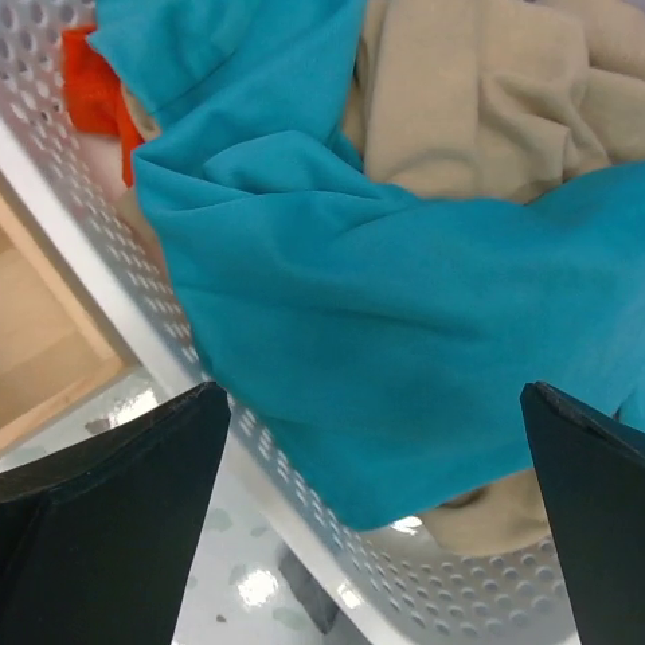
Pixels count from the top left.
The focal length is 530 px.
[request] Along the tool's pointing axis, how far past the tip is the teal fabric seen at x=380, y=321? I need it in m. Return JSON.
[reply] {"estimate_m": 0.035}
